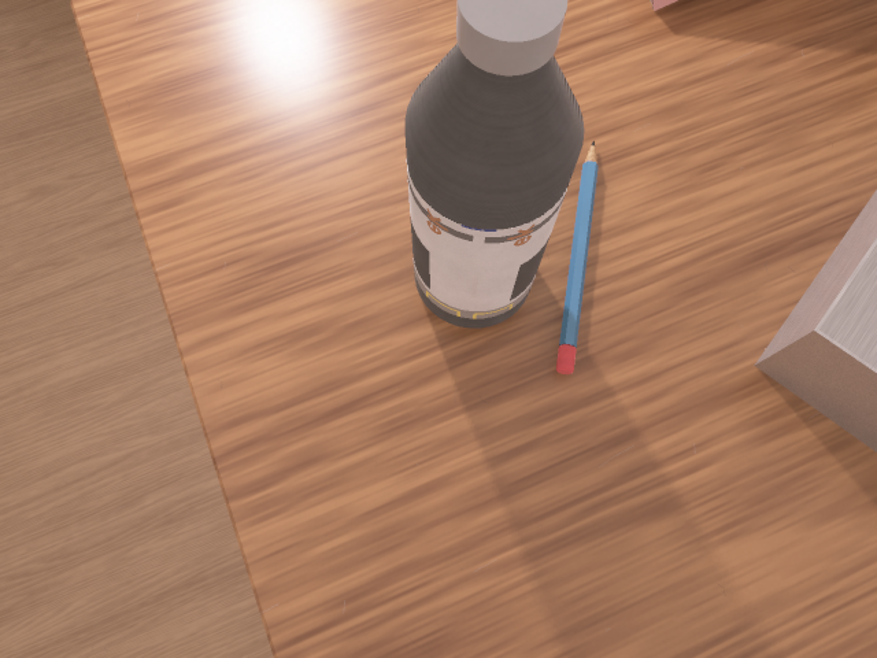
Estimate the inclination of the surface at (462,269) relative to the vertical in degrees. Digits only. 0
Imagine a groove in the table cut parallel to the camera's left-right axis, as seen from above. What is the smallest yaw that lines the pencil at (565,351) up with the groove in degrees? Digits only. 80
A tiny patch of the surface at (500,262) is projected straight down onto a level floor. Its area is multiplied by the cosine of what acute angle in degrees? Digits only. 90
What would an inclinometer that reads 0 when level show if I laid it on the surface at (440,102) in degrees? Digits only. 63
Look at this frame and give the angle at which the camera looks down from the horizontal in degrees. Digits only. 71
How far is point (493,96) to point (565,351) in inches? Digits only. 6.4
